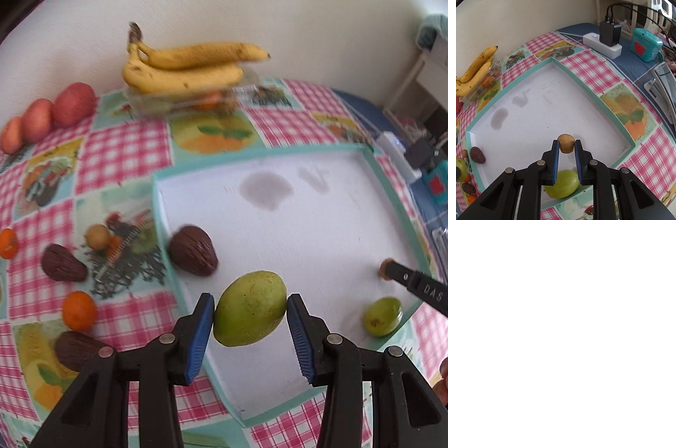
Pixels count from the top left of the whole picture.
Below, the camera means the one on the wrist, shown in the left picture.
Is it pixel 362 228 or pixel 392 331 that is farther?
pixel 362 228

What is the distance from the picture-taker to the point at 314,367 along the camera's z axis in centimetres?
5.5

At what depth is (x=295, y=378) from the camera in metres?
0.143

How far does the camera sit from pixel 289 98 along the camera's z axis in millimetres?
337

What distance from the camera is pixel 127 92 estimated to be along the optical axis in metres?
0.212

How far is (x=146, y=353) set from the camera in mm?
63

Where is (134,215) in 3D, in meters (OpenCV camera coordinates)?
(-0.091, -0.009, 0.200)

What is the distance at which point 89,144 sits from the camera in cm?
23.6

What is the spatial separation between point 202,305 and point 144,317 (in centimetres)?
9.4

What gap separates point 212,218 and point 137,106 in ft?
0.613

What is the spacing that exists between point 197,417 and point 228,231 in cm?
17.5

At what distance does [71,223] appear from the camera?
18.8cm

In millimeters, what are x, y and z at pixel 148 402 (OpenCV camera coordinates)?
(-23, 49, 41)

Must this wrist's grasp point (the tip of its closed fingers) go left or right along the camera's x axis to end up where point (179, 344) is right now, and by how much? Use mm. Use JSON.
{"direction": "left", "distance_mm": 32}

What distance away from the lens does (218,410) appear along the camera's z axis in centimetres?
12.8

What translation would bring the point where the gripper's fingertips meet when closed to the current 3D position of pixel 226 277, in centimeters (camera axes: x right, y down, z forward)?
(-1.3, 0.0, 5.1)

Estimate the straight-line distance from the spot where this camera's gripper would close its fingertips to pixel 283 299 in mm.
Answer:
26

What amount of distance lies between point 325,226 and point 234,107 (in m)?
0.208

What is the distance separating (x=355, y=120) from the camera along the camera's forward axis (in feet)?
1.144

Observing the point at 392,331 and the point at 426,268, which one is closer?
the point at 392,331

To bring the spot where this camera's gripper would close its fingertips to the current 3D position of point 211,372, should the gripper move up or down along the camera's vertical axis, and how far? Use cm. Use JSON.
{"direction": "down", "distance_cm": 5.8}

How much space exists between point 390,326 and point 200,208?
0.220 m

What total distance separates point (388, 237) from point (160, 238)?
0.880ft

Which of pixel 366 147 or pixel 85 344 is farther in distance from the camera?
pixel 366 147

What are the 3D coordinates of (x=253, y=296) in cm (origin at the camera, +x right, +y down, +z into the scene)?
(1.4, 3.6, 10.1)

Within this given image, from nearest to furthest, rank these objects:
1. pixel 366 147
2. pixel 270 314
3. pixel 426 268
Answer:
pixel 270 314, pixel 426 268, pixel 366 147

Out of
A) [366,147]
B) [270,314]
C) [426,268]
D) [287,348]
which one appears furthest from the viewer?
[366,147]
